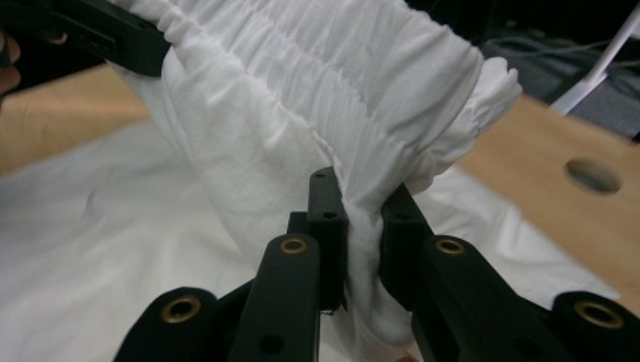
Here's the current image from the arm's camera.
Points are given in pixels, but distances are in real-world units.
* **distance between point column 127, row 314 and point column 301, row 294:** 23.9 centimetres.
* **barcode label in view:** No.
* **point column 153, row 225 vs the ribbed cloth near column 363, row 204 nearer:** The ribbed cloth near column 363, row 204.
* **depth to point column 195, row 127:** 12.9 centimetres.
